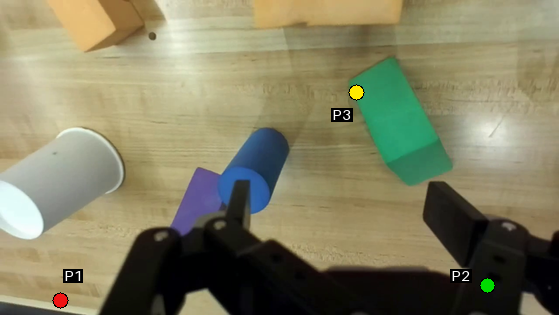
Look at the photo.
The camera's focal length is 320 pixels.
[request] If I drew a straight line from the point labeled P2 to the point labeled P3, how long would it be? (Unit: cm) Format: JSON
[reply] {"value_cm": 18}
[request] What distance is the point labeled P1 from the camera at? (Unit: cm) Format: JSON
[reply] {"value_cm": 46}
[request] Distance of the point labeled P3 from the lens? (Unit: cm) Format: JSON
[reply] {"value_cm": 24}
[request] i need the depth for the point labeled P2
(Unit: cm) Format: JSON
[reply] {"value_cm": 8}
